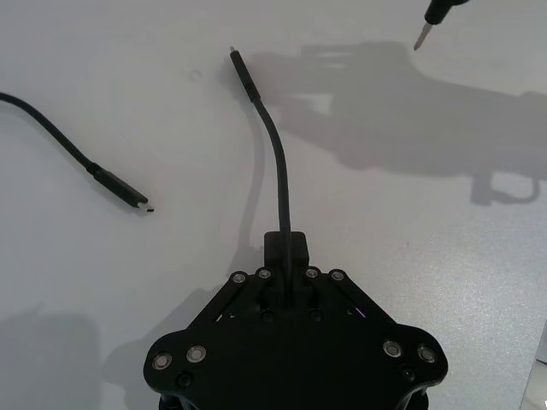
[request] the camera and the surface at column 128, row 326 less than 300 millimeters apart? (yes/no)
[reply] Yes
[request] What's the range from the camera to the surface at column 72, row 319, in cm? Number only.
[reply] 15.3
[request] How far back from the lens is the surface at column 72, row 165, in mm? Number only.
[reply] 182
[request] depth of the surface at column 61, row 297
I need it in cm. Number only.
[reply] 15.6
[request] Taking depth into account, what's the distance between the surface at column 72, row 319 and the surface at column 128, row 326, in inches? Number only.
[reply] 1.0
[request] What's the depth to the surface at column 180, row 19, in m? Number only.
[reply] 0.236
